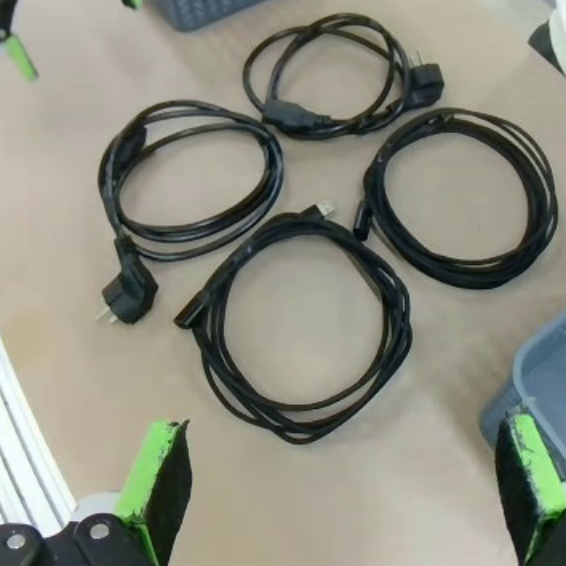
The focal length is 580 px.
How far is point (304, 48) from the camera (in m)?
0.57
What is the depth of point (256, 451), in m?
0.40
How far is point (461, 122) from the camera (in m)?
0.52
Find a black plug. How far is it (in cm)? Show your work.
Pixel: (130, 294)
Endpoints: (122, 322), (138, 255)
Size in the image = sqrt((138 - 122)^2 + (322 - 255)^2) = 69 px
Physical size ≈ 5.3 cm
Depth = focal length * physical size / size in the image = 580 * 5.3 / 69 = 44.6 cm
